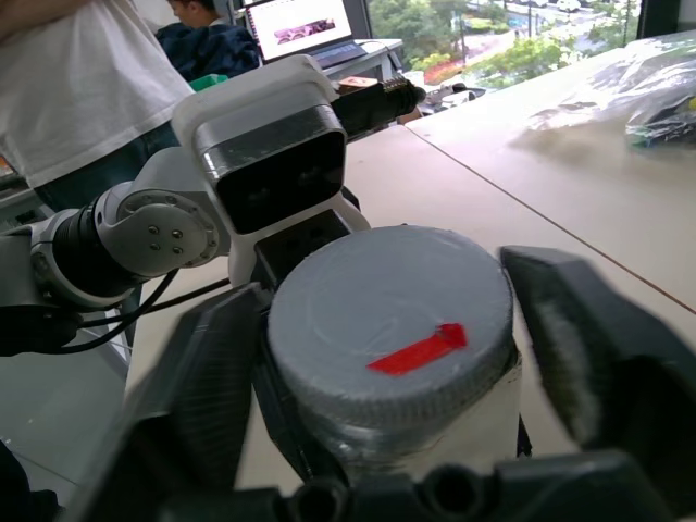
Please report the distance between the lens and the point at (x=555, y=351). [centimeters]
7.5 cm.
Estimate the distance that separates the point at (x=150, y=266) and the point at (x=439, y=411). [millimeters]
206 mm.
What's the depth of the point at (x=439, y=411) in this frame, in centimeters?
7.4 cm.
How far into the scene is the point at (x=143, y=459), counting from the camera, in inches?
2.6 in.
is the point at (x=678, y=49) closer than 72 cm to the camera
Yes.
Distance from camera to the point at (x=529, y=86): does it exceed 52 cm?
Yes.
